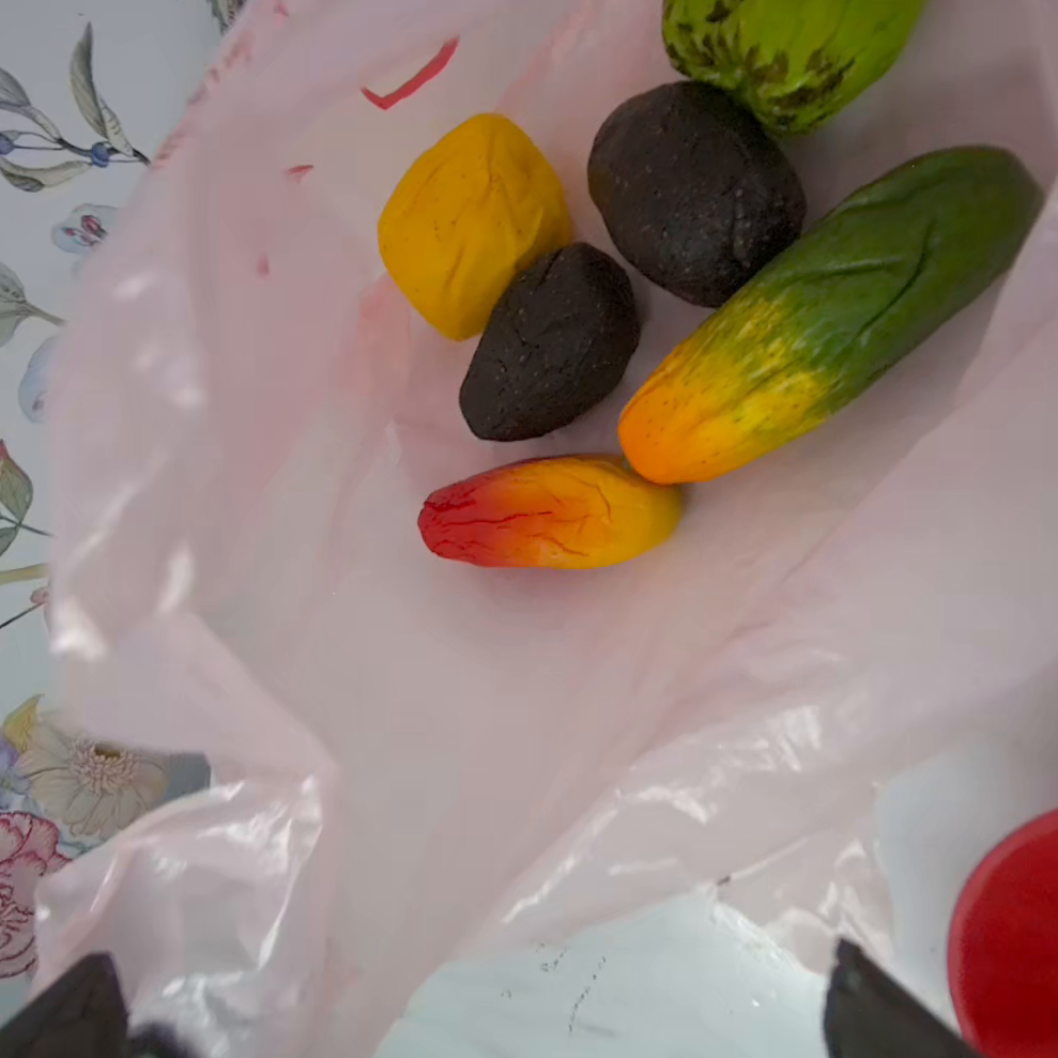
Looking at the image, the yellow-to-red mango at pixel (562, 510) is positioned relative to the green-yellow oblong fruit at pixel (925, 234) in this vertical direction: down.
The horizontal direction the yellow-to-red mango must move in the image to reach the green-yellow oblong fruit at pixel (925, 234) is right.
